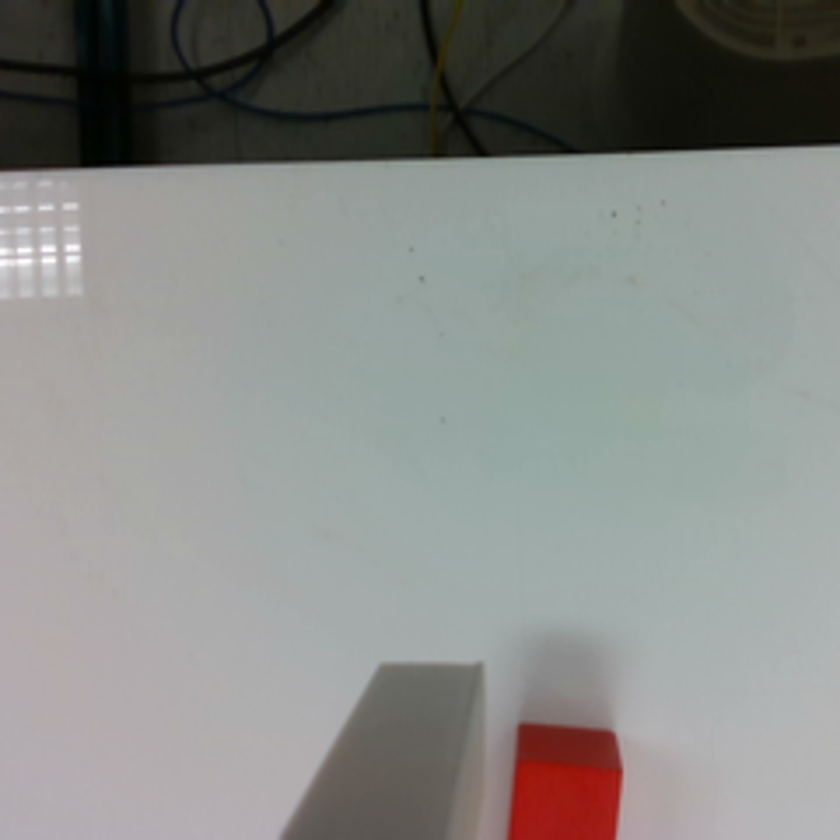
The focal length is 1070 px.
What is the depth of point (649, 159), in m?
0.304
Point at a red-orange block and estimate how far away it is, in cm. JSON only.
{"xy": [568, 768], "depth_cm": 28.3}
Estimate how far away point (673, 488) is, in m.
0.307
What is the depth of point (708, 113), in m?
0.954
